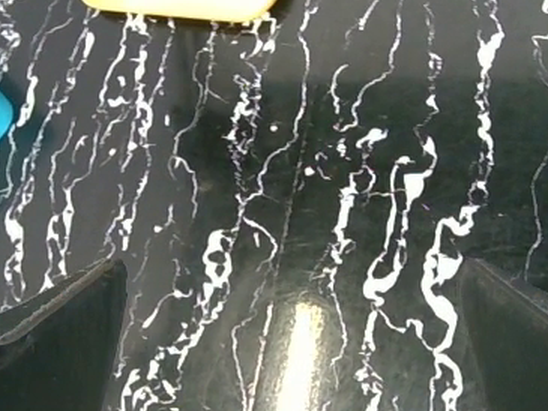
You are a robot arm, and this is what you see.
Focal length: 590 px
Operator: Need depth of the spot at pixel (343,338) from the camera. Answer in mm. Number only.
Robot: 404
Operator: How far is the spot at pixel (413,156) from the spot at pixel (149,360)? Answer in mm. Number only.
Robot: 254
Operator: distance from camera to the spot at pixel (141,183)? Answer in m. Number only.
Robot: 0.504
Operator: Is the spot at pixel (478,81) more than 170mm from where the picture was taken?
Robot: yep
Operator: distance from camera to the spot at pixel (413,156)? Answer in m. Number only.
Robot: 0.414
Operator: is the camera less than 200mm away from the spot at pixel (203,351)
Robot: nope
